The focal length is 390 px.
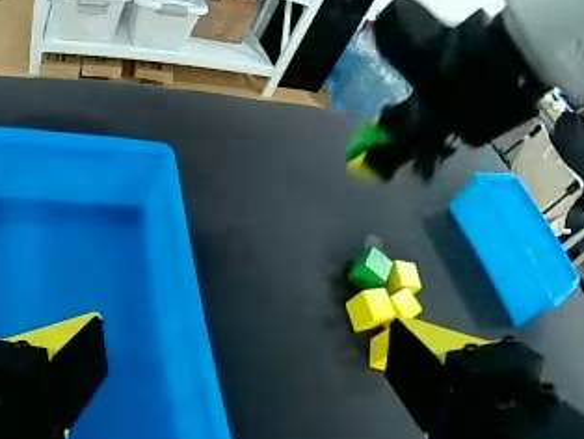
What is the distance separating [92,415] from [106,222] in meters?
0.16

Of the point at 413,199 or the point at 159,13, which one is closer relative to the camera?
the point at 413,199

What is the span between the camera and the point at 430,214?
54.0 cm

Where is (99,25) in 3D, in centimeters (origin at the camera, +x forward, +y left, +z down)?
(120.6, 71.1, -72.2)

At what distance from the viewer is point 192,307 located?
0.735 feet

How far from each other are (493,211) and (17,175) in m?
0.56

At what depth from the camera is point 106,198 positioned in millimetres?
297

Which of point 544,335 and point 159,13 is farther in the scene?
point 159,13

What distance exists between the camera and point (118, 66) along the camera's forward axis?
141.8cm

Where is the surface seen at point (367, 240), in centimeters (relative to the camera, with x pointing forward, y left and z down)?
(44.0, -8.6, 2.5)

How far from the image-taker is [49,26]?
115.0 centimetres

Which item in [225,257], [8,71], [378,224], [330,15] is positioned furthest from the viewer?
[330,15]

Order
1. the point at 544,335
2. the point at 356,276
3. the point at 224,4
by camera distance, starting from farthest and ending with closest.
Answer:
the point at 224,4, the point at 544,335, the point at 356,276

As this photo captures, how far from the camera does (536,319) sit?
532 millimetres

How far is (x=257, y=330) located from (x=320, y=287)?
0.08 meters

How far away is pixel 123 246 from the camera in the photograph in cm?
29.2

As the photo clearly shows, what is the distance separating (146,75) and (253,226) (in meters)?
1.37

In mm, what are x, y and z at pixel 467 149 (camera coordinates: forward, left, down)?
(788, -388, -142)

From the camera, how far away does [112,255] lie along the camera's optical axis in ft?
0.93

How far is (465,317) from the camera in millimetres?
448

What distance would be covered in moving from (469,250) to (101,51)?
1416mm

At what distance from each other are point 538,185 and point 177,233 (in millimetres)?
1535

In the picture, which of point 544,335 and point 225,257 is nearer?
point 225,257
